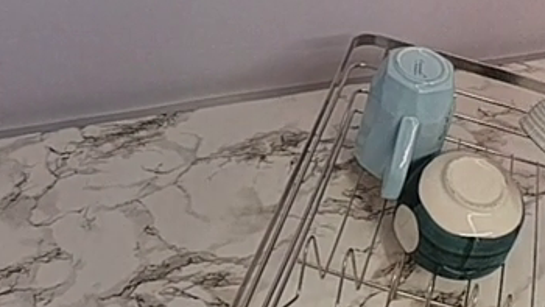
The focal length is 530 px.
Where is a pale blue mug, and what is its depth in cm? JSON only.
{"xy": [411, 95], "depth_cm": 41.3}
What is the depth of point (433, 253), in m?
0.395
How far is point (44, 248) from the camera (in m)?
0.446
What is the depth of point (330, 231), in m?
0.470
